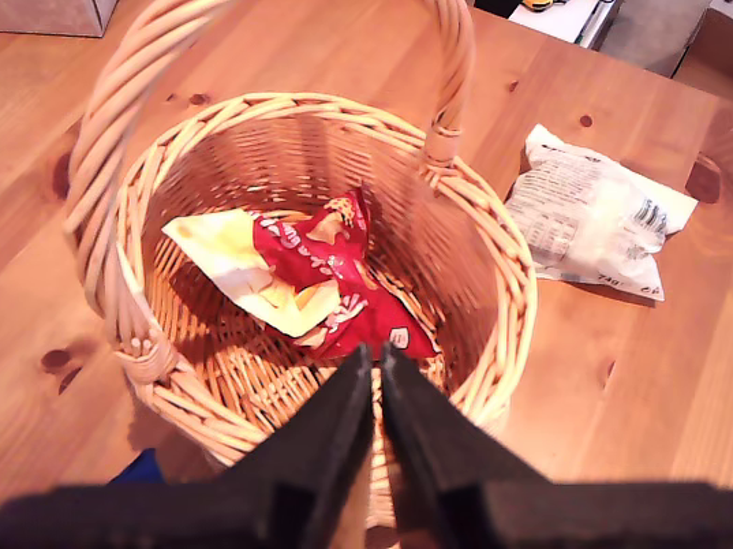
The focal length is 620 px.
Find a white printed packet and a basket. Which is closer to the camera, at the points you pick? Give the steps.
White printed packet: at (590, 221), depth ≈ 37.1 cm
Basket: at (509, 291), depth ≈ 27.0 cm
Compare the depths: 27.0 < 37.1
Closer: basket
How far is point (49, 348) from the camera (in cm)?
38.1
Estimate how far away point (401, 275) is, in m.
0.390
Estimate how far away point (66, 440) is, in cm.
35.4
